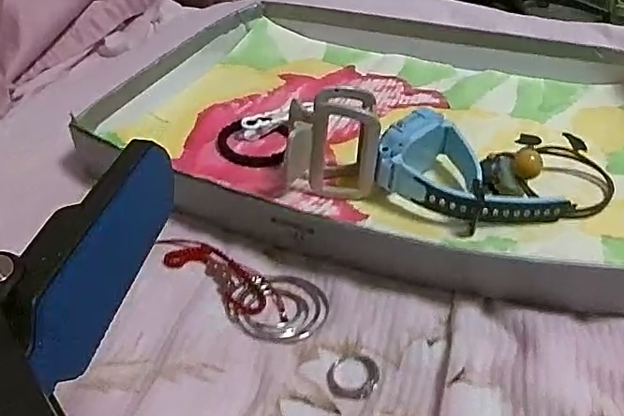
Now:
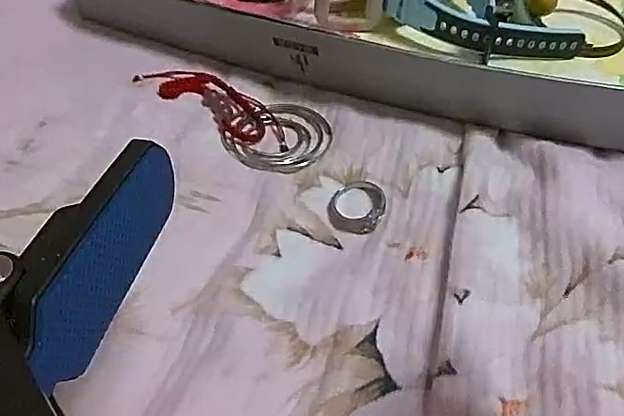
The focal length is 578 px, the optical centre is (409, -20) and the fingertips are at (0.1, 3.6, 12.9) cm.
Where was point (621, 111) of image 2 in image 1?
[601, 283]
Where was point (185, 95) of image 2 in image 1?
[189, 264]
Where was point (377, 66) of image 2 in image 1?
[369, 244]
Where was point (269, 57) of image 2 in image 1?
[267, 230]
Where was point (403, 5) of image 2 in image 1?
[393, 178]
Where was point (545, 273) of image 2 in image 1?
out of view
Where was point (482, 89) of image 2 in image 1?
[469, 267]
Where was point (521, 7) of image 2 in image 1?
[507, 173]
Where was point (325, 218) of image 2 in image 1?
[324, 387]
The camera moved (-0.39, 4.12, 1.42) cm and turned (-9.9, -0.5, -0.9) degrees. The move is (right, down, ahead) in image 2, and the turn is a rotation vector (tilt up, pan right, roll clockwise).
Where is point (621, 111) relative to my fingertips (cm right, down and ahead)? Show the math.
Same point in image 1: (601, 283)
Lens distortion: too large to triangulate
Depth by eye ≈ 22.4 cm
Right of the camera ≈ 8.8 cm
Down from the camera ≈ 5.4 cm
From the fingertips = (right, down, depth) - fingertips = (8.8, 5.4, 22.4) - (0.1, 3.6, 12.9) = (8.7, 1.8, 9.5) cm
Between the fingers? no
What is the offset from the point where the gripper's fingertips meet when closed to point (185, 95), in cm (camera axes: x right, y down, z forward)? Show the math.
Same point in image 1: (189, 264)
Lens distortion: too large to triangulate
Depth by eye ≈ 25.7 cm
Right of the camera ≈ -10.6 cm
Down from the camera ≈ 5.5 cm
From the fingertips = (right, down, depth) - fingertips = (-10.6, 5.5, 25.7) - (0.1, 3.6, 12.9) = (-10.7, 1.9, 12.8) cm
Between the fingers? no
